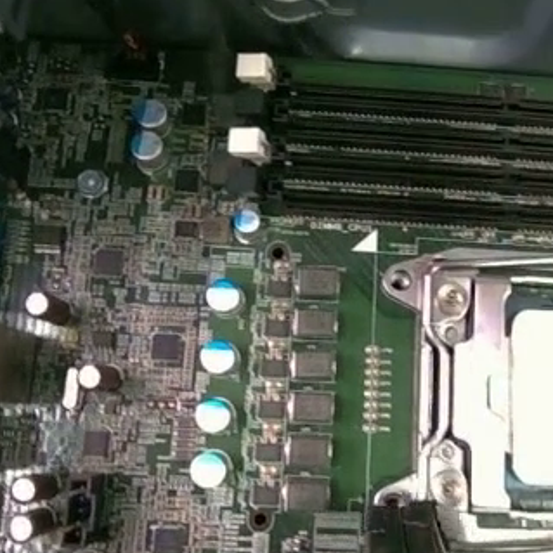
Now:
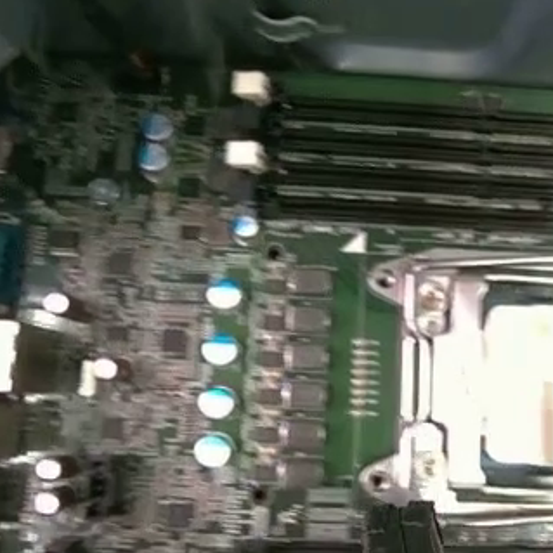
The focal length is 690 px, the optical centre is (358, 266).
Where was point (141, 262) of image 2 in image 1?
[132, 261]
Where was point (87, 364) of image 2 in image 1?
[72, 373]
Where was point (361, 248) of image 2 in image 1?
[373, 247]
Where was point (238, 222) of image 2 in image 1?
[239, 218]
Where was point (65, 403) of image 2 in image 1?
[44, 415]
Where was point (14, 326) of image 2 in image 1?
out of view
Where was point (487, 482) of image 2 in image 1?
[513, 506]
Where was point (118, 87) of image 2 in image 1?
[111, 73]
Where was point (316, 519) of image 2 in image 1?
[322, 546]
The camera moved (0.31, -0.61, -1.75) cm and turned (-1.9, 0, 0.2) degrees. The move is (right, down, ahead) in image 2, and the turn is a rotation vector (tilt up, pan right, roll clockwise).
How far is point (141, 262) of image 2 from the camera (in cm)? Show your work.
In image 1: (132, 261)
Lens distortion: small
Without the rotation = (132, 261) rotated by (1.9, 0, -0.2) degrees = (132, 239)
Disparity in y = 239 - 262 = -23 px
Pixels from centre = 239 - 266 = -27 px
Depth = (focal length · move down - pixels from centre · move ahead) / disparity = (690 · (-0.61) - (-27) · (-1.75)) / (-23) = (-420.9 - 47.25) / (-23) = -468.15 / (-23) = 20.4 cm
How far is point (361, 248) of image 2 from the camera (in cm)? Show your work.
In image 1: (373, 247)
Lens distortion: small
Without the rotation = (373, 247) rotated by (1.9, 0, -0.2) degrees = (373, 224)
Disparity in y = 224 - 248 = -24 px
Pixels from centre = 224 - 266 = -42 px
Depth = (focal length · move down - pixels from centre · move ahead) / disparity = (690 · (-0.61) - (-42) · (-1.75)) / (-24) = (-420.9 - 73.5) / (-24) = -494.4 / (-24) = 20.6 cm
